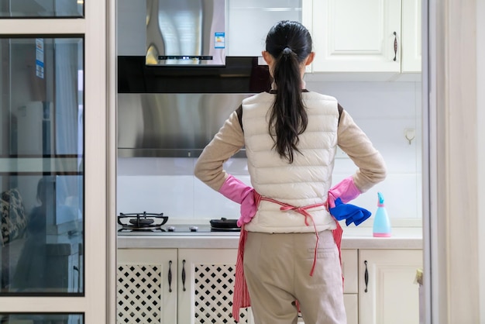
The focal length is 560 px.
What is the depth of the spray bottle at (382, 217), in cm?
265.8
